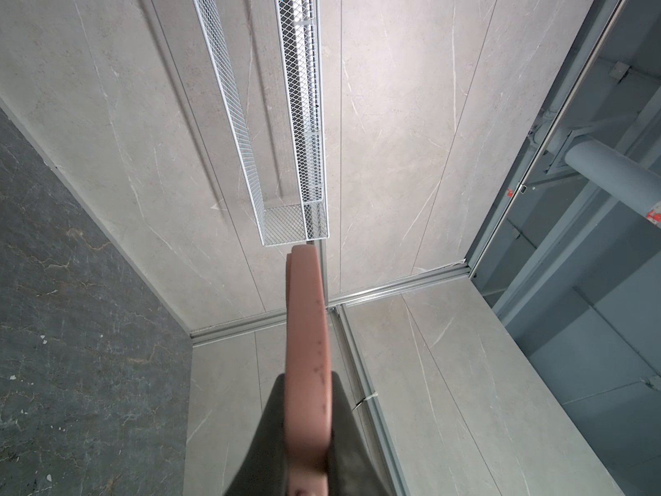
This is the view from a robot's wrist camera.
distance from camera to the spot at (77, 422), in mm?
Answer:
Looks like 359 mm.
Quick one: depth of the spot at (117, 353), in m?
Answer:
Roughly 0.46 m.
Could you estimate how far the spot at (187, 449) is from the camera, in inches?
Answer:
Looks like 28 in.
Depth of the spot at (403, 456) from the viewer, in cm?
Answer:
Around 70 cm.
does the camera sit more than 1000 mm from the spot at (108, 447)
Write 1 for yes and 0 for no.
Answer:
0
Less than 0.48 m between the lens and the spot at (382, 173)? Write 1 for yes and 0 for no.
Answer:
0
